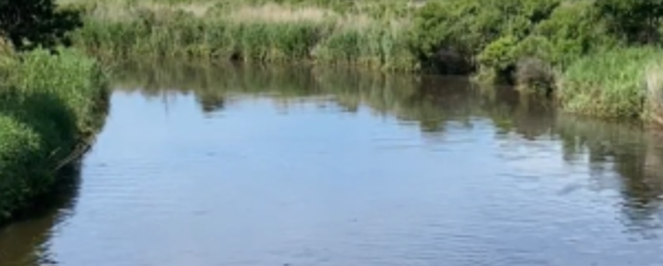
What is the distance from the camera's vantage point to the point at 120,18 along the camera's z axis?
46229mm

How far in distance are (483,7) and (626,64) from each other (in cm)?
1092

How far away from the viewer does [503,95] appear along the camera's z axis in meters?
31.2

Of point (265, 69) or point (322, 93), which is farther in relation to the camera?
point (265, 69)

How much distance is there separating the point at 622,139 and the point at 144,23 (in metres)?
27.3

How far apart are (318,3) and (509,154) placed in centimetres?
2806

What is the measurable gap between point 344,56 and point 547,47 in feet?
37.5

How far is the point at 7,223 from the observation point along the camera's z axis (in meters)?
15.3

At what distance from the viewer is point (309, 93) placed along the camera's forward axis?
32440mm

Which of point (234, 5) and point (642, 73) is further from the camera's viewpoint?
point (234, 5)

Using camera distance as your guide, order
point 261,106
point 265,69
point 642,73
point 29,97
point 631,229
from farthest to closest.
1. point 265,69
2. point 261,106
3. point 642,73
4. point 29,97
5. point 631,229

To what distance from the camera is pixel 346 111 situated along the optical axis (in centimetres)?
2830

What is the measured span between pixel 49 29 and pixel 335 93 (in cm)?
1404

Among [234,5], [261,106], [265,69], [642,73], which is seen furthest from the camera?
[234,5]

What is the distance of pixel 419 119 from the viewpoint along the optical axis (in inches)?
1041

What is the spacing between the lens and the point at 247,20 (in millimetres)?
44532

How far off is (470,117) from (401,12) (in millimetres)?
15739

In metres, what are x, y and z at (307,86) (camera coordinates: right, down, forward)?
(-0.71, -1.39, 34.37)

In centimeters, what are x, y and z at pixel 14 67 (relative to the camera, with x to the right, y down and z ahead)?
(-622, -131, 2335)

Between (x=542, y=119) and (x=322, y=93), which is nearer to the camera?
(x=542, y=119)

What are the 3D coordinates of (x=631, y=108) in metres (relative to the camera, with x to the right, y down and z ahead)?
(6.68, -0.54, 24.96)

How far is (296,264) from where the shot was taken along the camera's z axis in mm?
13238

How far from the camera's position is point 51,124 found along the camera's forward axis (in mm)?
18907
